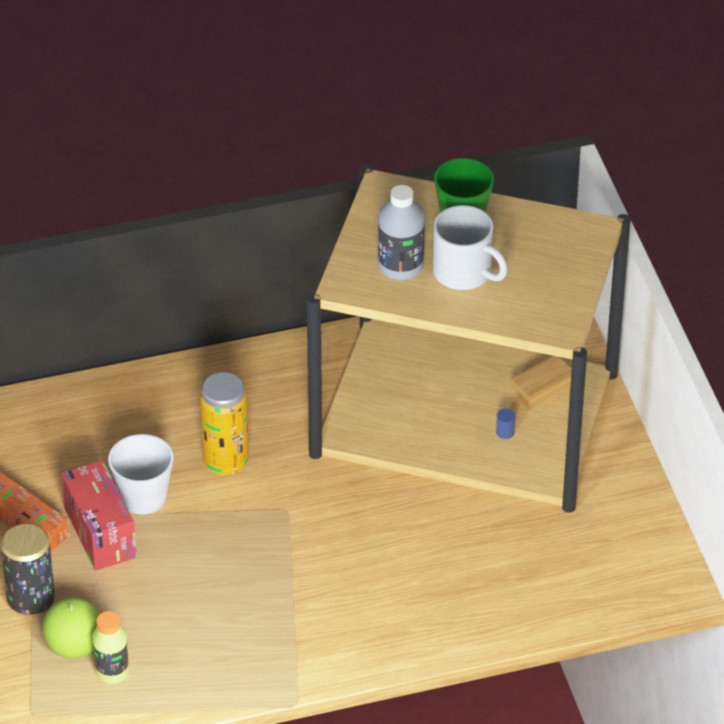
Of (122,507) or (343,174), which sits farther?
(343,174)

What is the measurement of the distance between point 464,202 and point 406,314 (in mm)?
177

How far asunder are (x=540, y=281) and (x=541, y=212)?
0.14 meters

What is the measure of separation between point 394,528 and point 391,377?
277mm

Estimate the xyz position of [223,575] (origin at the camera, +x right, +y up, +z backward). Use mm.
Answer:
(-191, -294, -4658)

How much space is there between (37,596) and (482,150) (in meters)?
2.19

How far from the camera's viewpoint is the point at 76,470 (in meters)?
4.69

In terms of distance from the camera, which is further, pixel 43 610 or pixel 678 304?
pixel 678 304

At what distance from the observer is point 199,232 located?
189.26 inches

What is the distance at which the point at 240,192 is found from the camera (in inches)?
253.97

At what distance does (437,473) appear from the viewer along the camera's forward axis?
477.3 cm

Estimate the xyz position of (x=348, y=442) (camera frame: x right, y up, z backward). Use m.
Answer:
(-0.019, -0.115, -4.810)

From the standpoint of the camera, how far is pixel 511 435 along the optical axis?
189.54 inches

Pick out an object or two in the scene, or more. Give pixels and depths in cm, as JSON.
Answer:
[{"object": "box", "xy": [99, 515], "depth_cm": 463.1}, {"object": "jar", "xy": [224, 423], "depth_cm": 470.4}]

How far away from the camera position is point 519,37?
22.195ft

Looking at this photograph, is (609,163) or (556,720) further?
(609,163)

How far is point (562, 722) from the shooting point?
5.57 metres

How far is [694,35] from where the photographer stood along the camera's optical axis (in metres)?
6.77
